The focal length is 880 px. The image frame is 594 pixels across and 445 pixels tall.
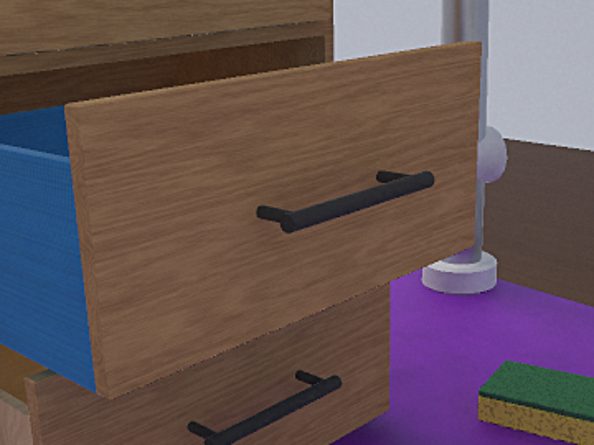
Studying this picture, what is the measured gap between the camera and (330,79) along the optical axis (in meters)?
0.53

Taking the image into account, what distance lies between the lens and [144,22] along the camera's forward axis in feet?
1.95

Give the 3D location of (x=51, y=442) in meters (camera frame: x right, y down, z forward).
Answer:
(-0.149, 0.134, 0.516)

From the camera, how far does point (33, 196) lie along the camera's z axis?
17.92 inches

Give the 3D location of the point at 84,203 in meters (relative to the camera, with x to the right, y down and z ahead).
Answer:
(-0.102, -0.009, 0.418)

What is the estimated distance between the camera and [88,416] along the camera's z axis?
53.4cm

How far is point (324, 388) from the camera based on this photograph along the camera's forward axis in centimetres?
64.9

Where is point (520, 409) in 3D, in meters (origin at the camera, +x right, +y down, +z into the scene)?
(0.191, 0.161, 0.760)

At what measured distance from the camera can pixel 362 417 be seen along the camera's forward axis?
752 millimetres

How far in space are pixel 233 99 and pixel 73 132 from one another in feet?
0.32

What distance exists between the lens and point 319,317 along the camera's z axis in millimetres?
686

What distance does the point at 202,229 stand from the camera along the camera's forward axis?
47.3 cm

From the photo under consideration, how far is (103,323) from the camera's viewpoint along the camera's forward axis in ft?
1.42
